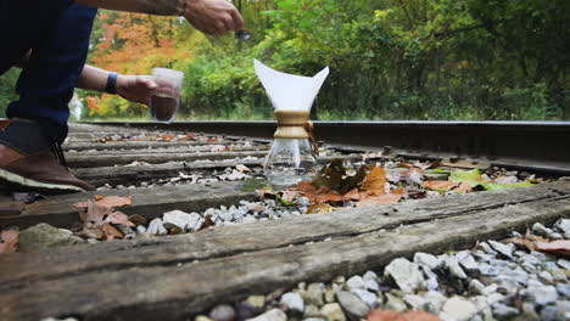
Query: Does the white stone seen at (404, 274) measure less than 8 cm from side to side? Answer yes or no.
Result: yes
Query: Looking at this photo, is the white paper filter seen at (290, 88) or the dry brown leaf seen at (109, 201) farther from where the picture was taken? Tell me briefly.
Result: The white paper filter, I'd say.
